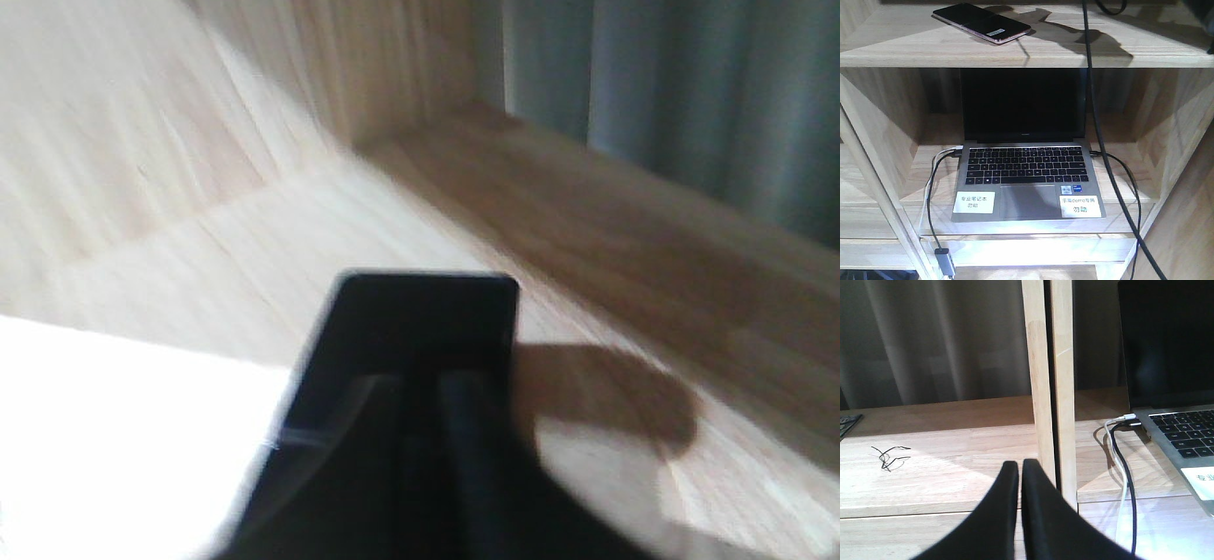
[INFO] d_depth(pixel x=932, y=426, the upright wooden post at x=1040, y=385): 0.250 meters
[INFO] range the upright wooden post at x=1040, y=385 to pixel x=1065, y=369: 0.029 meters
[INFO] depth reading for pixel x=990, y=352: 0.660 meters
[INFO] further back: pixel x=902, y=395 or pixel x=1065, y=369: pixel x=902, y=395
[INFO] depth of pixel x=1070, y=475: 0.334 meters
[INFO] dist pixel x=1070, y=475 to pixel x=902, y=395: 0.507 meters
